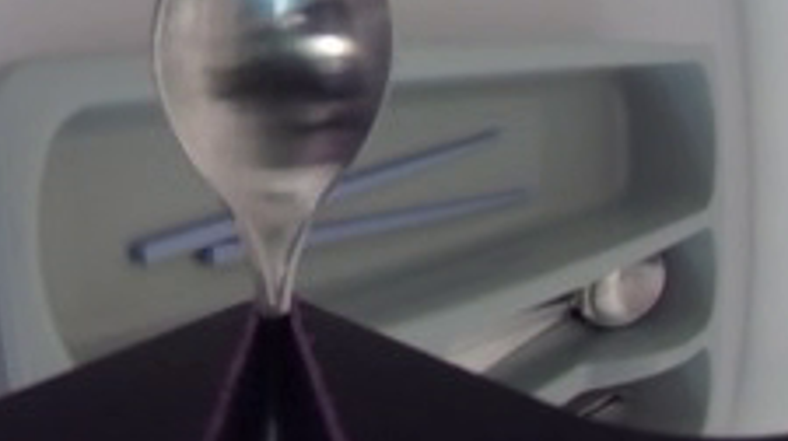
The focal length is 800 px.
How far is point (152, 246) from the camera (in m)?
0.226
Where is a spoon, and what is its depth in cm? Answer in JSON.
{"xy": [271, 22], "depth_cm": 9.5}
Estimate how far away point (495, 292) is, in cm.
25.9
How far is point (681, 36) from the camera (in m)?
0.479
